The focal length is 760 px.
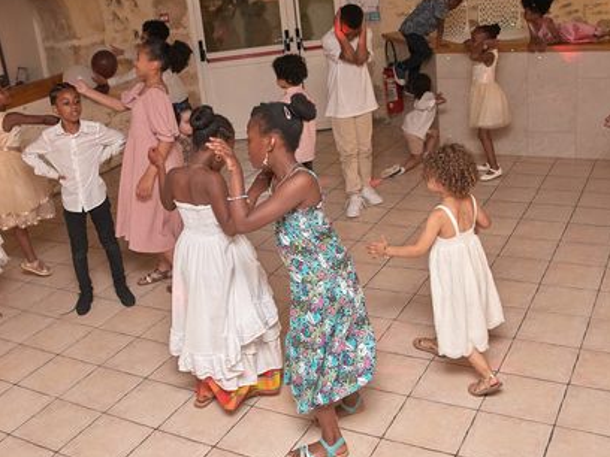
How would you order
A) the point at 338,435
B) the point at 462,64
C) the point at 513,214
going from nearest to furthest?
the point at 338,435
the point at 513,214
the point at 462,64

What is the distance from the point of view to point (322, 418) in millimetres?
3216

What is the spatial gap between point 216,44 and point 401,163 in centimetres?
261

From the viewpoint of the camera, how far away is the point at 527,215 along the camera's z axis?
5597mm

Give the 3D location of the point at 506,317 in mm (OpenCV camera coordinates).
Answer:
(1098, 487, 4241)

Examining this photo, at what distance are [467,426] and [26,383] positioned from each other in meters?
2.34

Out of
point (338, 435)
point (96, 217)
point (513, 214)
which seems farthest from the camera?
point (513, 214)

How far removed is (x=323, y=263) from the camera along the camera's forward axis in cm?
306

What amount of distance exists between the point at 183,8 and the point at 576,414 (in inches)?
240

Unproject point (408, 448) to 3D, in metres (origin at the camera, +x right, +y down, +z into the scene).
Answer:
(0.44, 0.94, 3.29)

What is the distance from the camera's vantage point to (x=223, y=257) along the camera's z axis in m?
3.39

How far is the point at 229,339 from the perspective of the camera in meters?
3.43

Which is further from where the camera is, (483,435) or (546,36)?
(546,36)

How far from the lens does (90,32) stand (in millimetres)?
7530

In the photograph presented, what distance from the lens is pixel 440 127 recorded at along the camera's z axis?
7115mm

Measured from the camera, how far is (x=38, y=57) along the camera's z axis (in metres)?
7.80

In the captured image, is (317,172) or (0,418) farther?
(317,172)

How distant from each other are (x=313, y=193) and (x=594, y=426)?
62.2 inches

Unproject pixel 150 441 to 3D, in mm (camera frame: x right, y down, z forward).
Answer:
(-719, 990, 3501)

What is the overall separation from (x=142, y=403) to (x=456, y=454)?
5.11 ft

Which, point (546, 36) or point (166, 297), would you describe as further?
point (546, 36)

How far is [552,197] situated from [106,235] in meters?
3.34

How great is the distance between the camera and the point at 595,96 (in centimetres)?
643
